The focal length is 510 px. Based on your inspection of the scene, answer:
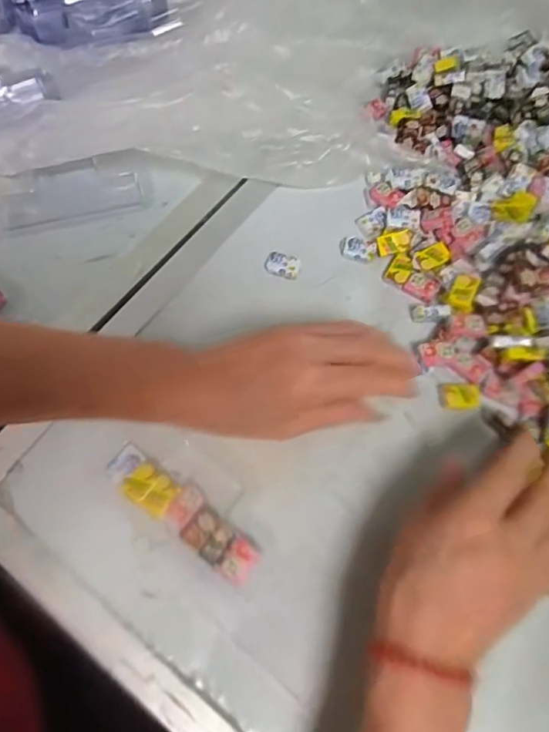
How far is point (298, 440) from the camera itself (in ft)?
1.202

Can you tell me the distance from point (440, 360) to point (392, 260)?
92mm

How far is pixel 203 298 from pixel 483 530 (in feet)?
0.861

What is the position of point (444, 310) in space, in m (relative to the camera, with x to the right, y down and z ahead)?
(0.129, -0.042, 0.384)

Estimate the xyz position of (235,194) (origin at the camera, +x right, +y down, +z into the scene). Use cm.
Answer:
(-3.4, -14.9, 43.8)

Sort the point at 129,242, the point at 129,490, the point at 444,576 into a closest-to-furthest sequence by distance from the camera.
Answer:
the point at 444,576, the point at 129,490, the point at 129,242

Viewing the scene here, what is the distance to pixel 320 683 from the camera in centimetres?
30.4

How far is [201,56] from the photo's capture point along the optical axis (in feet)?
1.461

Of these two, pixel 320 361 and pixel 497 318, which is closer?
pixel 320 361

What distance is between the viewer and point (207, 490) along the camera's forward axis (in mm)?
354

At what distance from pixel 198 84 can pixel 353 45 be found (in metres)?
0.159

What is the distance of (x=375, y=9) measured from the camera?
46.9 cm

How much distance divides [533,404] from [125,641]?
0.318 m

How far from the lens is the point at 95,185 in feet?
1.475

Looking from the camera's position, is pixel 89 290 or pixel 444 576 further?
pixel 89 290

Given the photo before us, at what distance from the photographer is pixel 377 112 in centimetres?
46.2

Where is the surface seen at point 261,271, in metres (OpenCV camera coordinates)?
(-0.010, -0.078, 0.413)

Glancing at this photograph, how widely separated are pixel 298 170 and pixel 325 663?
1.198 feet

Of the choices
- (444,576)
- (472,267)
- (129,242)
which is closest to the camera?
(444,576)

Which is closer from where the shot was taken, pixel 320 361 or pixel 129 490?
pixel 320 361

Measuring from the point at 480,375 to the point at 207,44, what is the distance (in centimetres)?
37.8

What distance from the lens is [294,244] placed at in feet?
1.375

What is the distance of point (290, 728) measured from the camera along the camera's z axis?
300 mm
